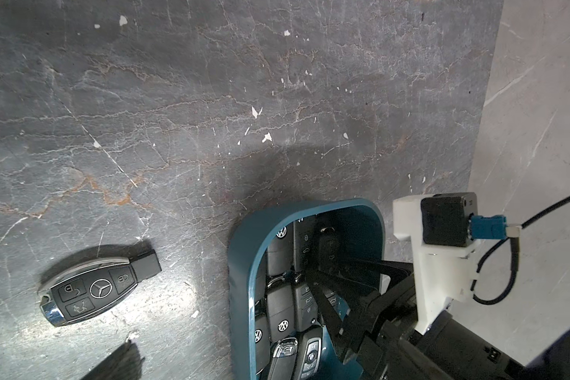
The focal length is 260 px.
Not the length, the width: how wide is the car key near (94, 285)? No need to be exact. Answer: ~3 centimeters
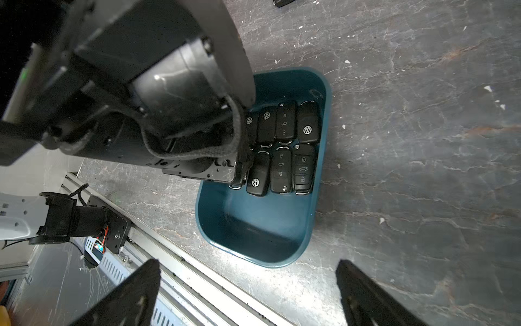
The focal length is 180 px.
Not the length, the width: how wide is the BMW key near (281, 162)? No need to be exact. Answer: ~3 centimeters
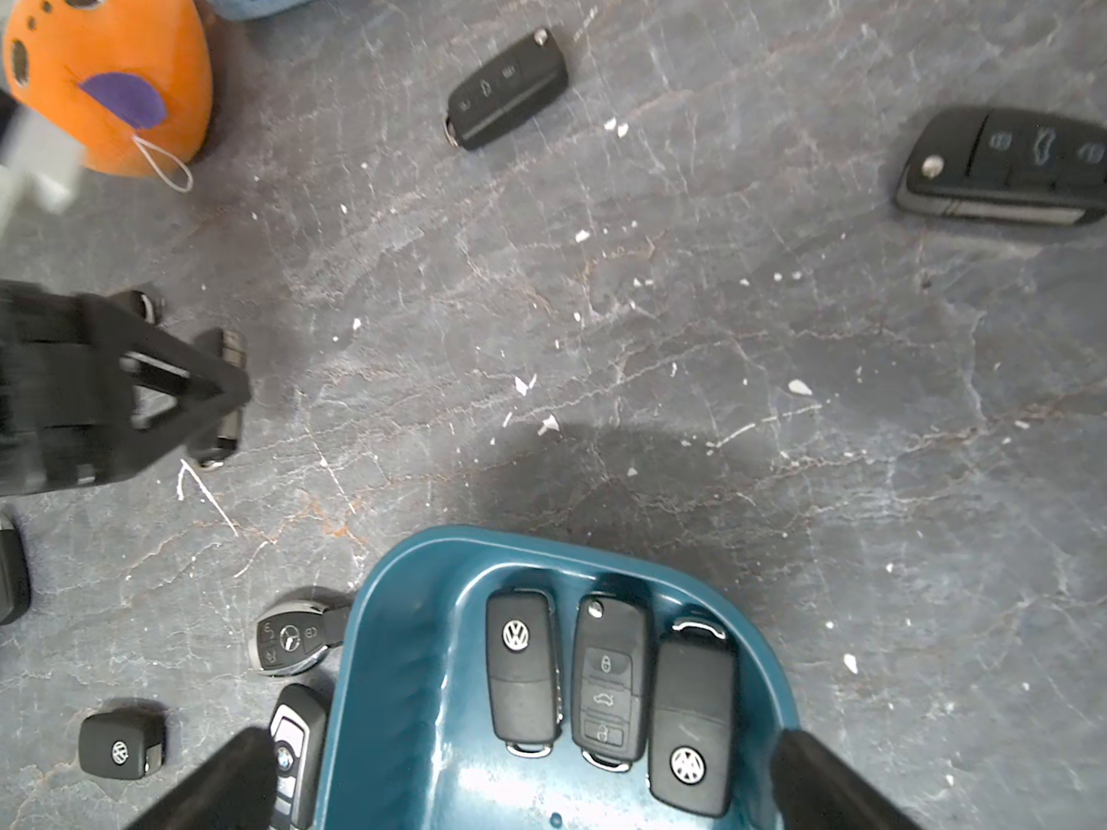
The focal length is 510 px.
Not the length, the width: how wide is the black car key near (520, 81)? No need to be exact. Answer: ~4 centimeters
